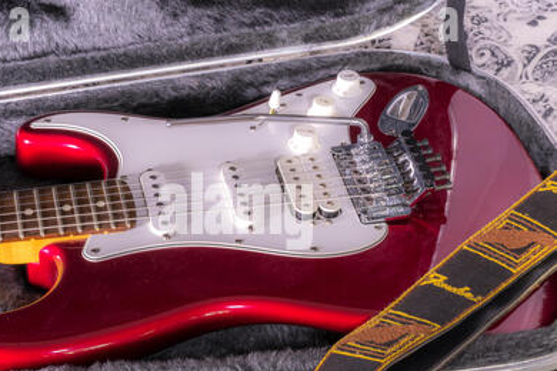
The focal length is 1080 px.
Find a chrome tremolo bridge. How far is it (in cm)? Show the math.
Position in the image: (389, 176)
Edges: (343, 180), (446, 171)
Size in the image = sqrt((446 - 343)^2 + (180 - 171)^2) = 103 px
True size ≈ 7.3 cm
Distance = focal length * true size / size in the image = 1080 * 7.3 / 103 = 76.5 cm
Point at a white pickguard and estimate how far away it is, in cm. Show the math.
Position in the image: (209, 160)
Edges: (32, 126), (386, 226)
Size in the image = sqrt((386 - 32)^2 + (226 - 126)^2) = 368 px
True size ≈ 26.8 cm
Distance = focal length * true size / size in the image = 1080 * 26.8 / 368 = 78.7 cm
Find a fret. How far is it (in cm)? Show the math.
Position in the image: (27, 213)
Edges: (24, 190), (32, 237)
Size in the image = sqrt((32 - 24)^2 + (237 - 190)^2) = 48 px
True size ≈ 3.2 cm
Distance = focal length * true size / size in the image = 1080 * 3.2 / 48 = 72.0 cm
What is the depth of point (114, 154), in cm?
78.4
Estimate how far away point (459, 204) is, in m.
0.77
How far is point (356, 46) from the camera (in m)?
0.85
